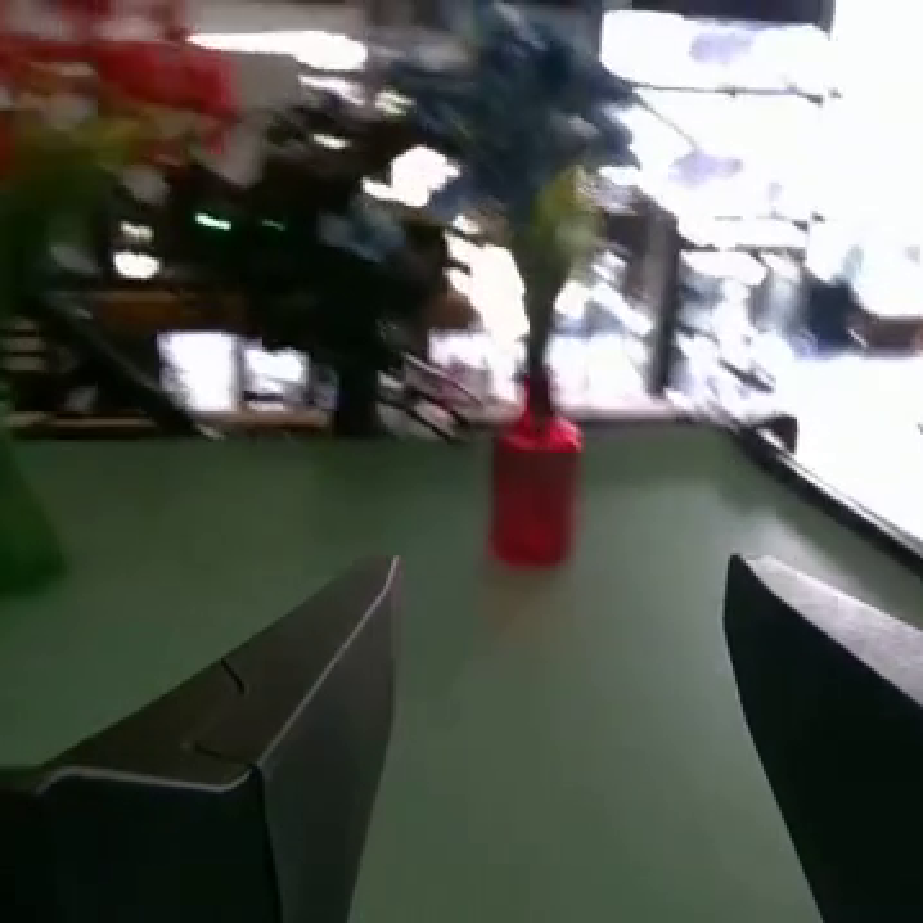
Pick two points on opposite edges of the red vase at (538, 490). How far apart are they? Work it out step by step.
True size: about 5.7 cm
Endpoints: (493, 486), (577, 494)
Size in pixels = sqrt((577 - 493)^2 + (494 - 486)^2) = 84 px
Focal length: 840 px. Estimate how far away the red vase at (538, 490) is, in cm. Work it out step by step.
Depth = focal length * true size / size in pixels = 840 * 5.7 / 84 = 57.0 cm
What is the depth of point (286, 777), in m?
0.063
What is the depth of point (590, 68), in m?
0.426
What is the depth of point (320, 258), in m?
0.606
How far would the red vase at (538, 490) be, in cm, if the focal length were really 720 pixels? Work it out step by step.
Depth = focal length * true size / size in pixels = 720 * 5.7 / 84 = 48.9 cm
